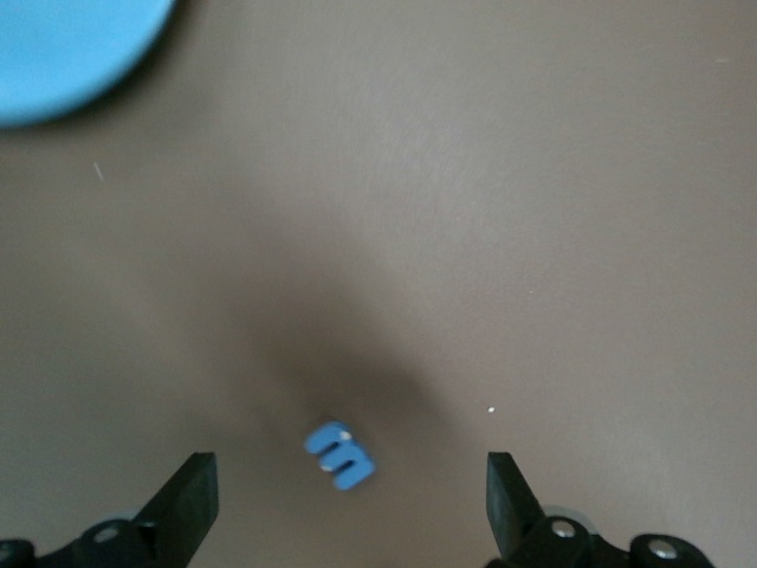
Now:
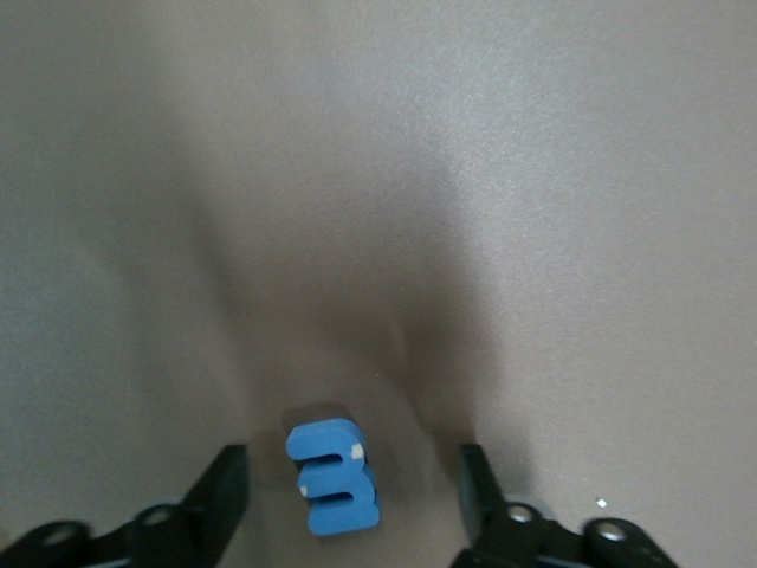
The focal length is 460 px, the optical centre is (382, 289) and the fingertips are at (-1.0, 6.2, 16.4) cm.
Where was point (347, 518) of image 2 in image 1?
[356, 474]
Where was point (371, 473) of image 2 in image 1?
[358, 444]
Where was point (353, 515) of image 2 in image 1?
[359, 471]
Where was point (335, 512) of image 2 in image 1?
[349, 473]
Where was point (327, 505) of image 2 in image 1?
[343, 471]
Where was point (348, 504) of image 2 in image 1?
[354, 466]
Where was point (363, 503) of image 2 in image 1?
[361, 462]
